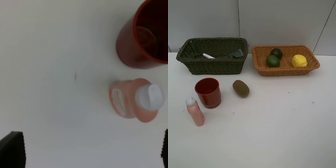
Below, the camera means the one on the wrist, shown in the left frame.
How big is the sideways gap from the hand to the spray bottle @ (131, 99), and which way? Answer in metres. Probably 0.048 metres to the right.
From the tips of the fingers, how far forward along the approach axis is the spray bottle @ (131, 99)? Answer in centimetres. I'd say 9.5 centimetres.
